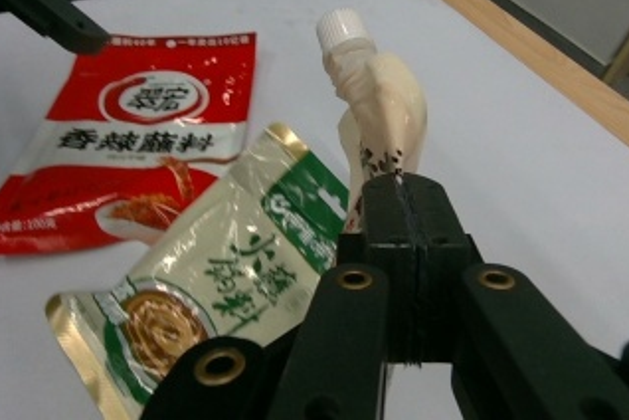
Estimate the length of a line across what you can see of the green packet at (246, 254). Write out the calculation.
Physical span: about 17.3 cm
Edges: (85, 381), (339, 182)
Apparent span = sqrt((339 - 85)^2 + (381 - 182)^2) = 323 px
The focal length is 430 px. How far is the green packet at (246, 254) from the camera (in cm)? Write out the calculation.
Depth = focal length * physical span / apparent span = 430 * 17.3 / 323 = 23.0 cm
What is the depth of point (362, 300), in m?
0.066
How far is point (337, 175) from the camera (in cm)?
32.9
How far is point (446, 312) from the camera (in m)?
0.079
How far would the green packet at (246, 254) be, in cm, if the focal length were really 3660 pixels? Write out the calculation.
Depth = focal length * physical span / apparent span = 3660 * 17.3 / 323 = 196.0 cm
